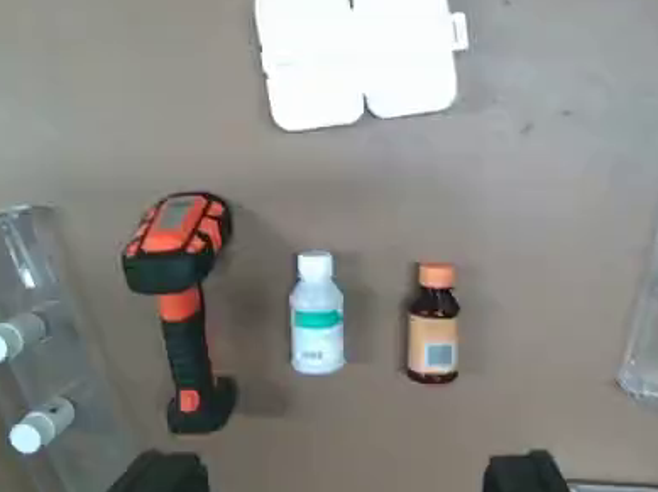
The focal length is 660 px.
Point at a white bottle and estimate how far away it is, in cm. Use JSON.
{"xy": [313, 298], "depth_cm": 54.2}
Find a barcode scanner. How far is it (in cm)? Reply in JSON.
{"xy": [183, 234], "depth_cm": 49.1}
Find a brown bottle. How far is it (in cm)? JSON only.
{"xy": [435, 306], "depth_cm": 54.4}
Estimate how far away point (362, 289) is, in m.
0.58
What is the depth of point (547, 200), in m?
0.56
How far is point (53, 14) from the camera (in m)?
0.54
